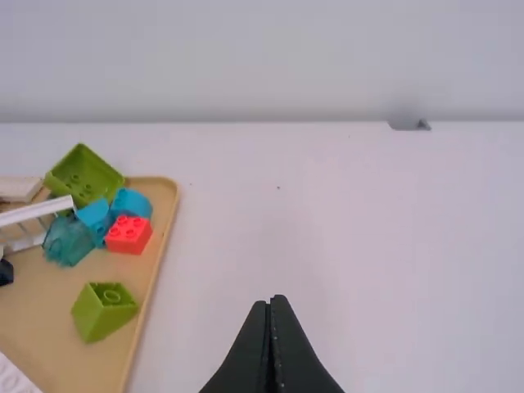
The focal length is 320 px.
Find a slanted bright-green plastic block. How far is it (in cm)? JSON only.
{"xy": [103, 311], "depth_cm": 23.2}
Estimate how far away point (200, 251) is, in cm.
31.6
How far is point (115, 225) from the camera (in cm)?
30.7
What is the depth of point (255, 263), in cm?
30.6
